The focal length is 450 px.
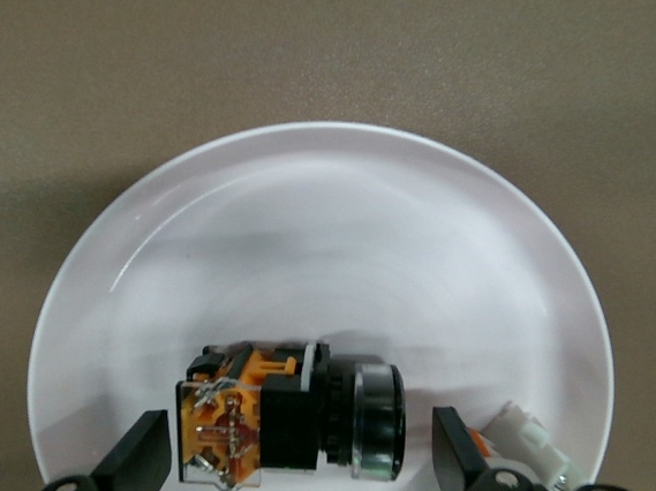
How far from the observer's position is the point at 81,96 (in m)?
0.140

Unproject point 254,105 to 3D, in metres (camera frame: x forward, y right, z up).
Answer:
(0.141, -0.023, 0.044)

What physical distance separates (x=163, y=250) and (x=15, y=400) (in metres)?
0.081

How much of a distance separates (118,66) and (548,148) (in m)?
0.139

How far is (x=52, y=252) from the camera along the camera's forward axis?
0.487 feet

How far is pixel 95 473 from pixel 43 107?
10.9 cm

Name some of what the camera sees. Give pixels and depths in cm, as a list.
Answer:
- switch [294,418]: 12.8 cm

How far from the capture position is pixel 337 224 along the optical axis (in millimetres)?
144

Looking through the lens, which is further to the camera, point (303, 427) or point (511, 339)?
point (511, 339)

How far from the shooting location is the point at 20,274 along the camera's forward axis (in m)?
0.149

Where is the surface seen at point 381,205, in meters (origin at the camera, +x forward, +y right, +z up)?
(0.142, 0.017, 0.013)

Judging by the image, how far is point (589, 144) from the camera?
146 millimetres

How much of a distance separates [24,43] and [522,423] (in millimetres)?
202

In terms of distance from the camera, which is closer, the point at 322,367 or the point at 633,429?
the point at 322,367

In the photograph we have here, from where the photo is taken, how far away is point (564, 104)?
144 mm

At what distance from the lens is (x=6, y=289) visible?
0.493 feet

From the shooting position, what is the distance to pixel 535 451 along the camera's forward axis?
141mm

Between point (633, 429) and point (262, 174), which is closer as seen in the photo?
point (262, 174)
